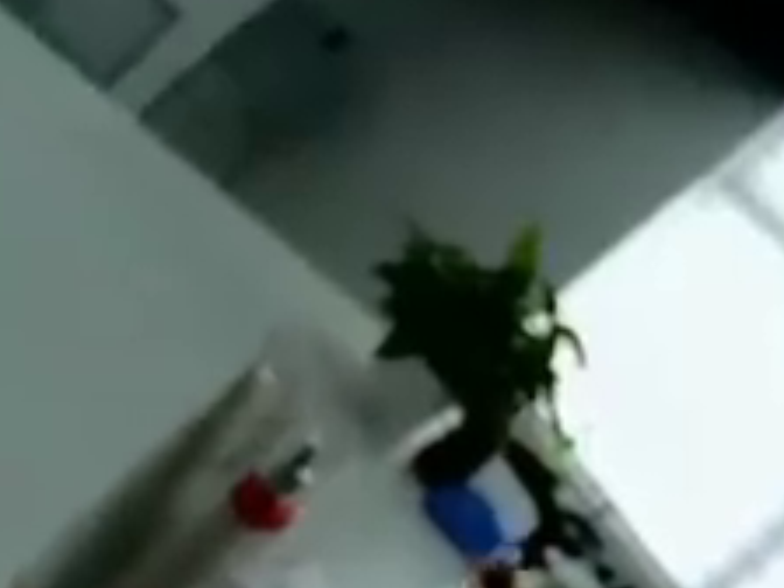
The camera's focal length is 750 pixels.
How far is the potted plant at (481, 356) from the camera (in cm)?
118.3
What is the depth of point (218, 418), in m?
0.240
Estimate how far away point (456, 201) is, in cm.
278.5
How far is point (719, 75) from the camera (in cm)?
259.9
